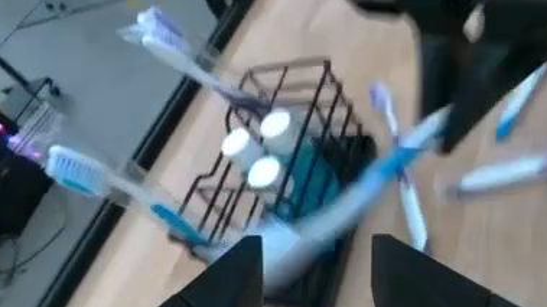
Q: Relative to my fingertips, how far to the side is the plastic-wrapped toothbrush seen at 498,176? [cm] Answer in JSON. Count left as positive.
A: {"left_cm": -14.7}
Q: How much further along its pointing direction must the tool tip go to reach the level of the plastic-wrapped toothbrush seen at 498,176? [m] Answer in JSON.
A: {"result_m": 0.203}
